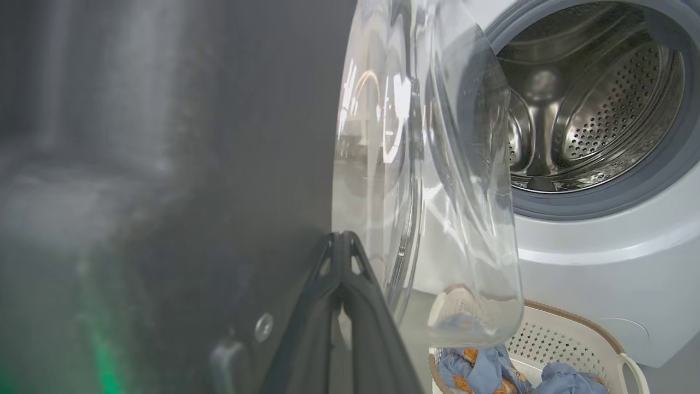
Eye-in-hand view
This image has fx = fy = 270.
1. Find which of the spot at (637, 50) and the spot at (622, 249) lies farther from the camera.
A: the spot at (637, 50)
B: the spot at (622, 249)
A
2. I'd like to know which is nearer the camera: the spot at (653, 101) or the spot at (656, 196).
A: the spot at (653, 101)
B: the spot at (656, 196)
B
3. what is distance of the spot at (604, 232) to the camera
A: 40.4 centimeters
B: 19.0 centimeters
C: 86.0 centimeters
A
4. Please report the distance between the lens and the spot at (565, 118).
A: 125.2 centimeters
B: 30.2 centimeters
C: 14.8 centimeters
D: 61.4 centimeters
D
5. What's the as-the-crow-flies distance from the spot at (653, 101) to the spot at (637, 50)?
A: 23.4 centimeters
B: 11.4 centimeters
B
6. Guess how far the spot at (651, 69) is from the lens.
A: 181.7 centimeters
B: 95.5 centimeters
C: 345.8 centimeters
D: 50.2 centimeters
D
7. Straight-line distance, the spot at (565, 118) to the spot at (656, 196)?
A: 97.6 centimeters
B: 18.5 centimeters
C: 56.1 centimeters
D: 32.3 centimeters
D
